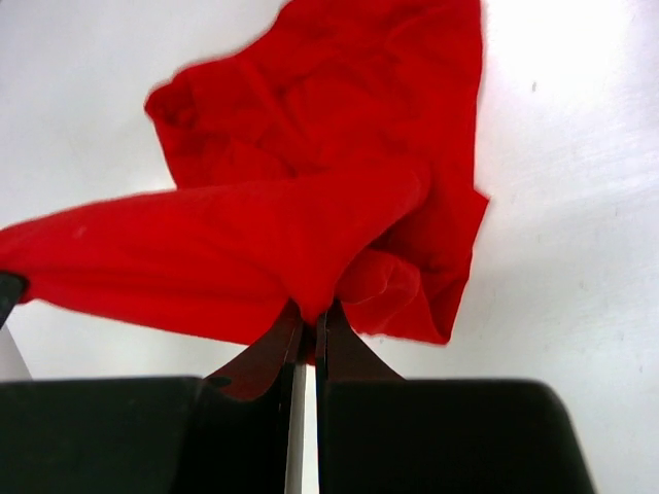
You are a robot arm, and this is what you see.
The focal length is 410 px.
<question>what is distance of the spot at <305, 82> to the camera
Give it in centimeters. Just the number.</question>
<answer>28.4</answer>
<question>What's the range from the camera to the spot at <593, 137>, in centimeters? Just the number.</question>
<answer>22.2</answer>
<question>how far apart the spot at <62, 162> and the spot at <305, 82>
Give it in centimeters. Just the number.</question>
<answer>33.4</answer>
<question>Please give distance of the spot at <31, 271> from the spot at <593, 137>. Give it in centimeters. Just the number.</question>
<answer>29.8</answer>
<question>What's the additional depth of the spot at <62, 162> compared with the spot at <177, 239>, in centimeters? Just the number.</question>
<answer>30.3</answer>
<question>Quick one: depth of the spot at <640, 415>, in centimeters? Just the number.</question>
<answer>24.8</answer>
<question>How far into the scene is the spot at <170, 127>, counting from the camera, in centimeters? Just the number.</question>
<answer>32.8</answer>
